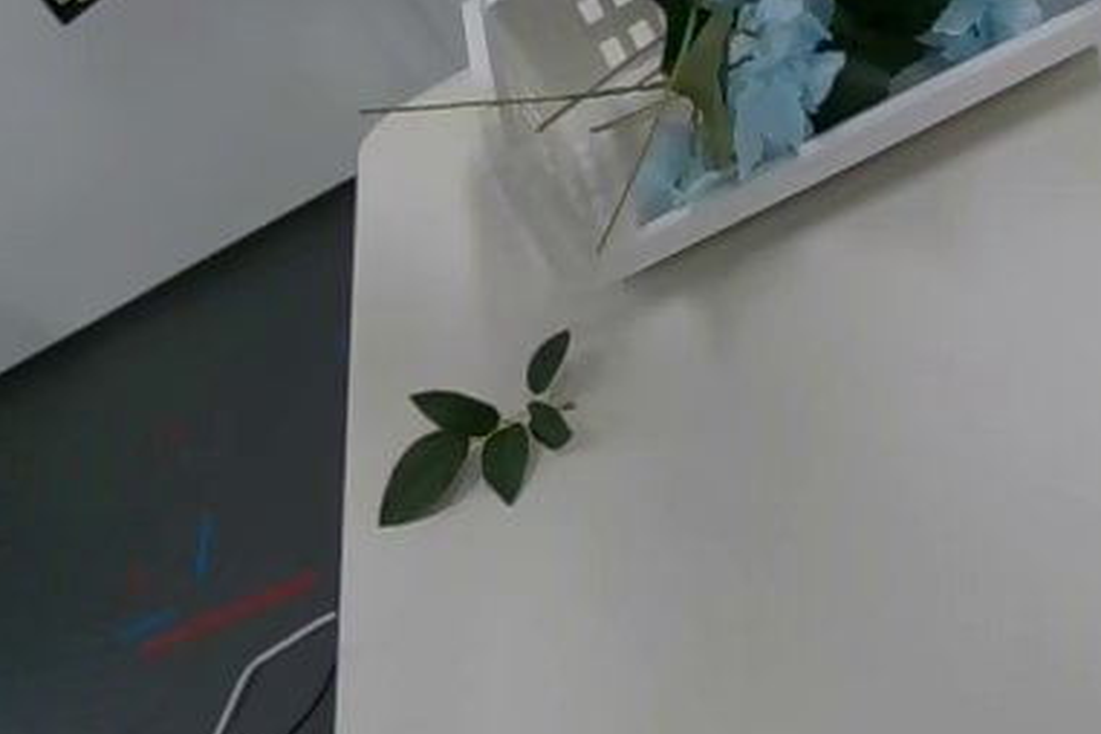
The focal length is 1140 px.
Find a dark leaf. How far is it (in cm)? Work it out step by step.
Position in the image: (426, 472)
Edge pixels: (400, 523), (447, 430)
Size in pixels = sqrt((447 - 400)^2 + (523 - 430)^2) = 104 px
Real size: about 6.4 cm
Distance = focal length * real size / size in pixels = 1140 * 6.4 / 104 = 70.2 cm
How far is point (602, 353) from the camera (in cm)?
70.0
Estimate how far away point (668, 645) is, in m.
0.537
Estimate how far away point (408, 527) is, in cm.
69.0
